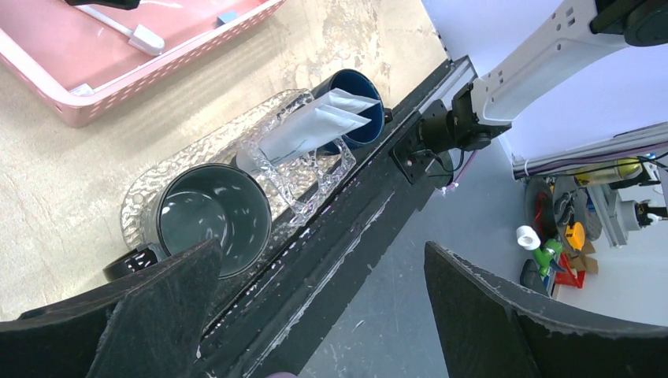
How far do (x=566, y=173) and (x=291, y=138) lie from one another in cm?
76.7

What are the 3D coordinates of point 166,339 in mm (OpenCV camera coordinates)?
(-51, 44, 101)

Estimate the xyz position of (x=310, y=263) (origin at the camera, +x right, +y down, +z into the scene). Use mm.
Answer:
(-34, 88, 413)

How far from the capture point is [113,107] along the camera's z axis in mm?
306

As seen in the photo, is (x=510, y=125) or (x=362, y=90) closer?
(x=362, y=90)

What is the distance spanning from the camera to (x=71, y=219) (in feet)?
0.90

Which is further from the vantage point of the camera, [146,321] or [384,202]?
[384,202]

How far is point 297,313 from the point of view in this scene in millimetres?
386

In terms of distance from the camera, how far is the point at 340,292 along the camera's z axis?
428 mm

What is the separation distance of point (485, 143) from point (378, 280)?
0.856ft

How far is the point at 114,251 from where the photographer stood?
11.43 inches

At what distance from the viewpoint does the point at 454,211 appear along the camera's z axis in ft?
2.05

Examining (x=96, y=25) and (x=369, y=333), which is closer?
(x=96, y=25)

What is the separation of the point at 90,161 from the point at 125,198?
0.134ft

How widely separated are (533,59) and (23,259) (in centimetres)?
49.5

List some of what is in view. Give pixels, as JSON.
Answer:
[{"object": "clear textured plastic tray", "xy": [146, 194]}]

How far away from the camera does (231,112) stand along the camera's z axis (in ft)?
1.25

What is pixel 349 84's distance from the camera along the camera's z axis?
16.02 inches
